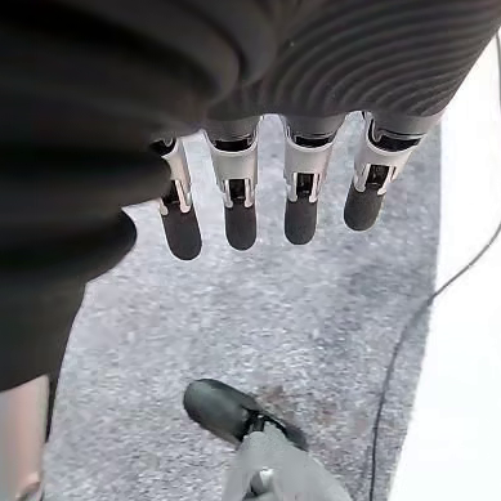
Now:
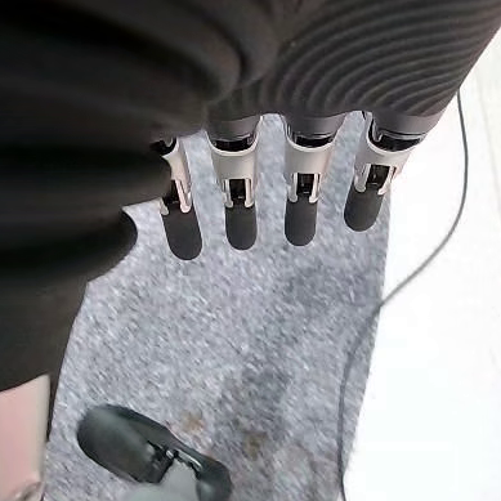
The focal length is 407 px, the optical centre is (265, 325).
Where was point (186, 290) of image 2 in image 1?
[265, 285]
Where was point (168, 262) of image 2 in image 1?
[249, 262]
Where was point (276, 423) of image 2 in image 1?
[344, 395]
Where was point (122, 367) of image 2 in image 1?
[216, 349]
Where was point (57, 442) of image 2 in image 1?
[167, 408]
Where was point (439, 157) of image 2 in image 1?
[485, 163]
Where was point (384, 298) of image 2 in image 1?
[437, 289]
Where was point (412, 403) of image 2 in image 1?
[463, 381]
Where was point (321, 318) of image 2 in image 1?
[381, 308]
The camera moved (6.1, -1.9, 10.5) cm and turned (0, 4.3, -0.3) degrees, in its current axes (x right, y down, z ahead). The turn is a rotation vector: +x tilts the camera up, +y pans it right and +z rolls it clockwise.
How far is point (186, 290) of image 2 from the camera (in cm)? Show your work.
Match in image 1: (265, 285)
Lens distortion: small
With the camera's turn undone = (265, 285) rotated by (0, -4.3, 0.3) degrees = (235, 285)
Disparity in x = 235 - 186 = 49 px
Pixels from centre = 235 - 265 = -30 px
Depth = (focal length × move right - pixels from centre × move ahead) / disparity = (407 × 6.1 - (-30) × 10.5) / 49 = (2482.7 - (-315)) / 49 = 2797.7 / 49 = 57.1 cm
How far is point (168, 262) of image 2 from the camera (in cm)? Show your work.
Match in image 1: (249, 262)
Lens distortion: small
With the camera's turn undone = (249, 262) rotated by (0, -4.3, 0.3) degrees = (219, 261)
Disparity in x = 219 - 168 = 51 px
Pixels from centre = 219 - 265 = -46 px
Depth = (focal length × move right - pixels from centre × move ahead) / disparity = (407 × 6.1 - (-46) × 10.5) / 51 = (2482.7 - (-483)) / 51 = 2965.7 / 51 = 58.2 cm
